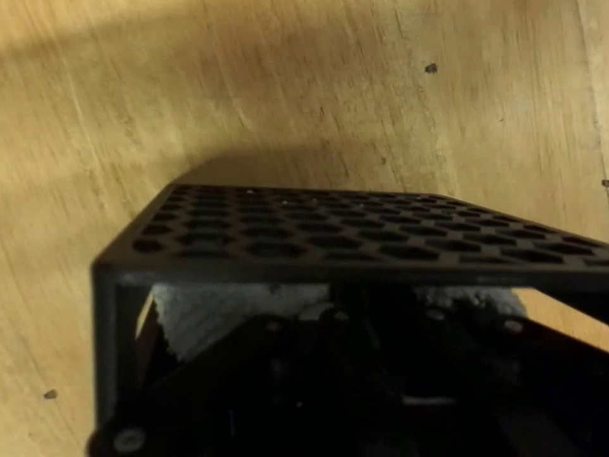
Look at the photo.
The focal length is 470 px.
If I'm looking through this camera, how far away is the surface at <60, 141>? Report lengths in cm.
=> Approximately 20.1 centimeters.
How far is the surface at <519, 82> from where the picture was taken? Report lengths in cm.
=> Somewhere near 23.3 centimeters.
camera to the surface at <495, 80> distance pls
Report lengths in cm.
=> The camera is 23.0 centimeters from the surface at <495, 80>.
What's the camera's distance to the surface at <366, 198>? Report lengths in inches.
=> About 8.0 inches.
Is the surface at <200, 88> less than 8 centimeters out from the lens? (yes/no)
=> no
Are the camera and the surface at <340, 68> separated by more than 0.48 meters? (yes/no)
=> no
